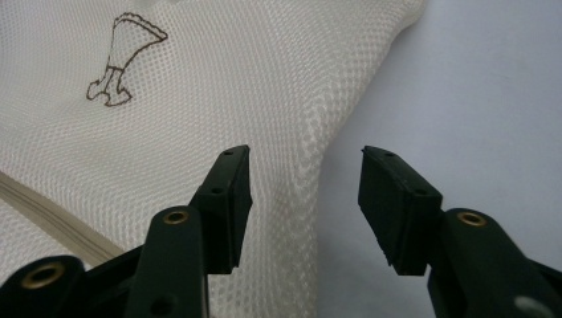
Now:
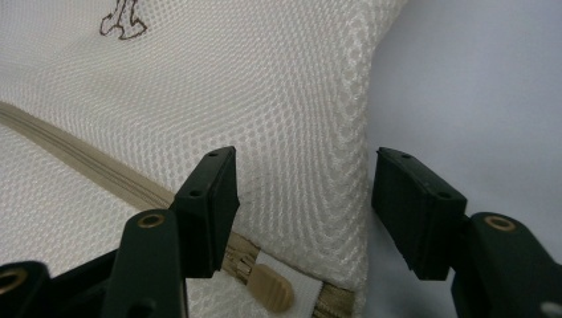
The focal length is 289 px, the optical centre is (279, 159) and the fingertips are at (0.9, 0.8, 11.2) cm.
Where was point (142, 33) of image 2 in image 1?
[127, 101]
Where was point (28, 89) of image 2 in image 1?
[11, 152]
